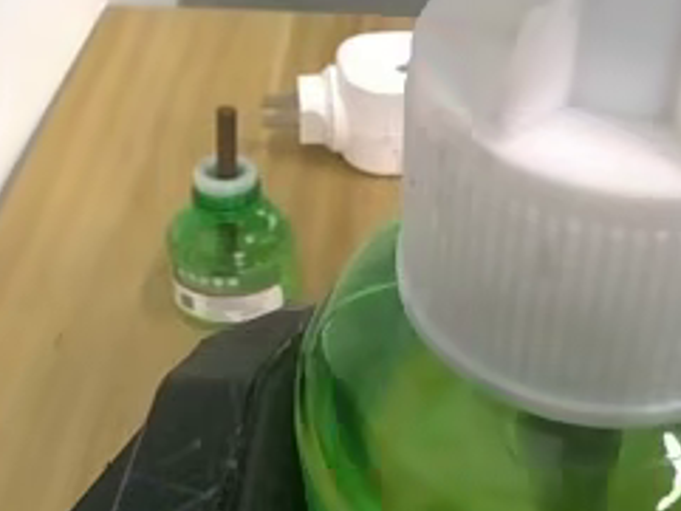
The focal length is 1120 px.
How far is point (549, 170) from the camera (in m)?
0.059
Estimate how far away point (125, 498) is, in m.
0.067
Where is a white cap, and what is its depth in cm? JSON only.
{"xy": [637, 86], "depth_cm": 5.9}
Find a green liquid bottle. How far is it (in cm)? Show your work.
Position in the image: (230, 241)
Edge pixels: (170, 225), (276, 208)
Apparent size = √((276 − 170)² + (225 − 208)²) = 107 px
Actual size ≈ 3.3 cm
Depth = focal length × actual size / apparent size = 1120 × 3.3 / 107 = 34.5 cm
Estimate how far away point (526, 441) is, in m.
0.069
